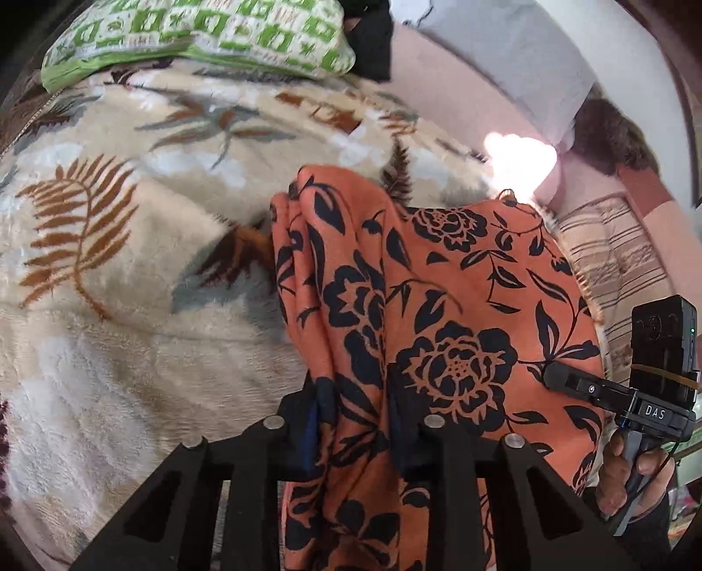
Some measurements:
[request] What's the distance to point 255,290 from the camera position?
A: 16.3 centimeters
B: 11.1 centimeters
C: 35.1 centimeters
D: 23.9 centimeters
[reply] A
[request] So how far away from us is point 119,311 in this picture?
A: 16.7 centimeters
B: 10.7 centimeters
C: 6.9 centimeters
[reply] B
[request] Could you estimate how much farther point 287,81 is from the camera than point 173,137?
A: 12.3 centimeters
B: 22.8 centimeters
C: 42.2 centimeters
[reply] A
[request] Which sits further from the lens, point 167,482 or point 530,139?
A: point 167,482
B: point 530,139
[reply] B
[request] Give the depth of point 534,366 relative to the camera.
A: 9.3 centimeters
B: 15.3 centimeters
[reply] B
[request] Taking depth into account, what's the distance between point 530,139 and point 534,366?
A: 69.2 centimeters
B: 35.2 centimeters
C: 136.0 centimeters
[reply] A
